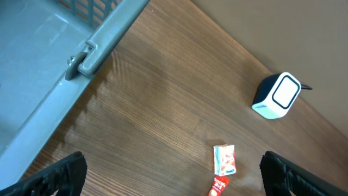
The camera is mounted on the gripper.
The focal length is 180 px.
1. The basket at (107, 42) right of the gripper?
nope
2. How far forward is the basket at (107, 42), measured from the fingertips along where the gripper points in inches? No need to be exact.
about 5in
